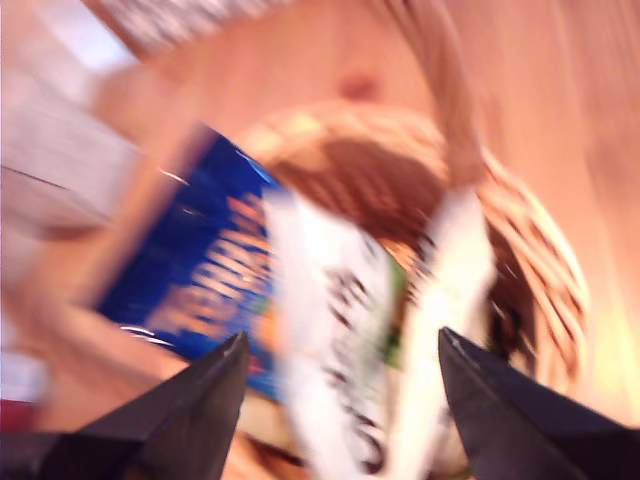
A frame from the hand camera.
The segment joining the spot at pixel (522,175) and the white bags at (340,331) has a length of 8 inches.
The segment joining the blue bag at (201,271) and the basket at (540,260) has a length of 6 inches.
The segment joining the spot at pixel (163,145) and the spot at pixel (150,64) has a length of 6 inches.
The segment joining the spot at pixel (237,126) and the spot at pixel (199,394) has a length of 15 inches.
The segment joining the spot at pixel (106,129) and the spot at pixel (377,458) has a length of 17 inches.
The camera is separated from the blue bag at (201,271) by 8 inches.
